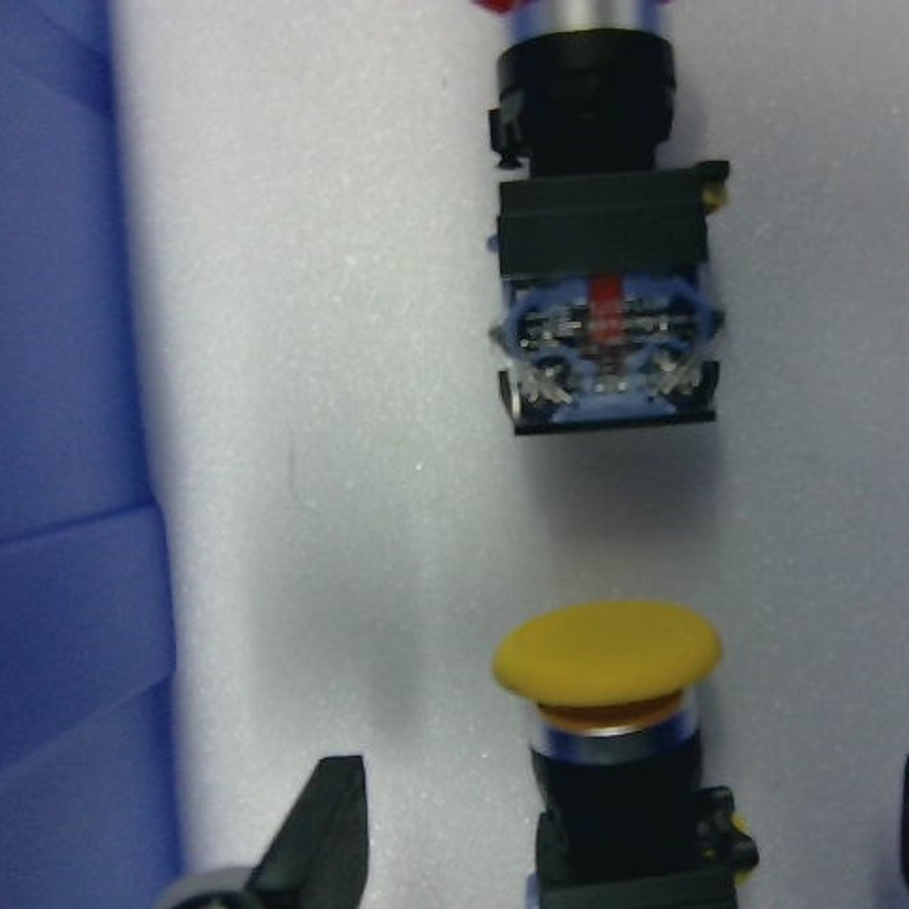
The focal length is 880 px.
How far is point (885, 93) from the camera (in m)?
0.164
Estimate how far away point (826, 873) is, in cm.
17.3
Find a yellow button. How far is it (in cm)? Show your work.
Position in the image: (622, 652)
Edge pixels: (496, 666), (718, 641)
Apparent size = √((718 − 496)² + (666 − 641)²) = 223 px
Physical size ≈ 3.9 cm
Distance = focal length × physical size ÷ apparent size = 880 × 3.9 ÷ 223 = 15.4 cm
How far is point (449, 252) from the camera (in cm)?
16.5
